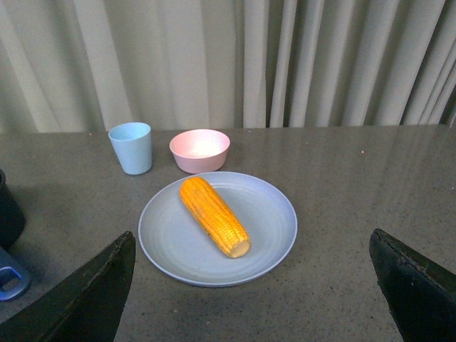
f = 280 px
Could you estimate how far the plate at (271,227) is from the fingertips of the gripper? Measured from the fingertips, the plate at (271,227) is 32.8 cm away.
